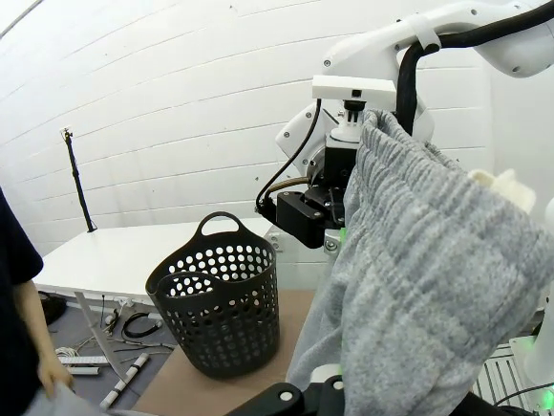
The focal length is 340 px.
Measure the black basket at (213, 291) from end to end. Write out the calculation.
Actual size ≈ 23.9 cm
Endpoints: (181, 345), (274, 250)
Size in the image = √((274 - 181)² + (345 - 250)²) = 133 px
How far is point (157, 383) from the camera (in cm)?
59.0
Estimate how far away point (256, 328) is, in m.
0.576
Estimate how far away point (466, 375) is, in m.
0.074
